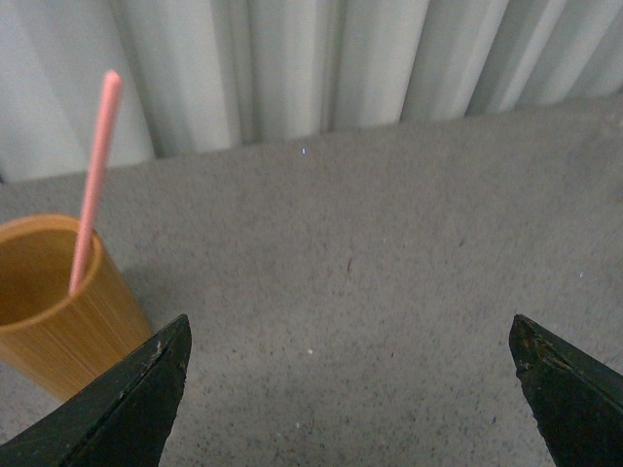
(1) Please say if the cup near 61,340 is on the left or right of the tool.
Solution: Left
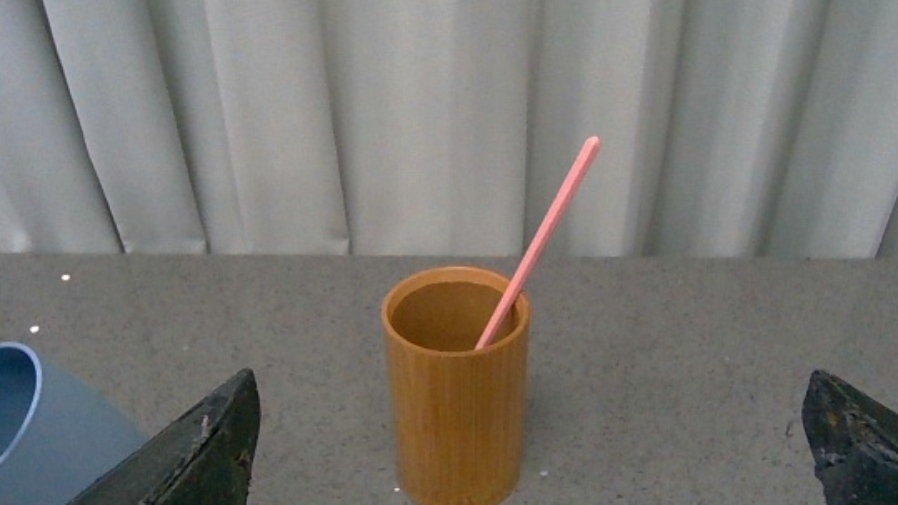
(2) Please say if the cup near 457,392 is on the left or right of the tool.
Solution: Left
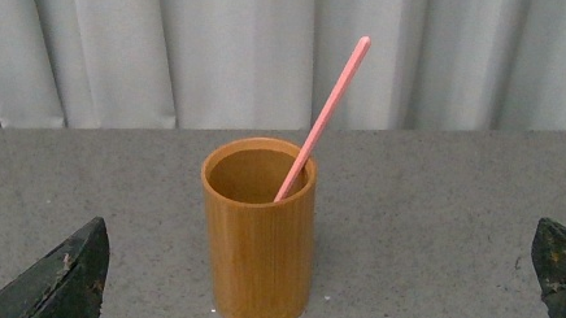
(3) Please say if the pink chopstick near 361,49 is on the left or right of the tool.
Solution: Right
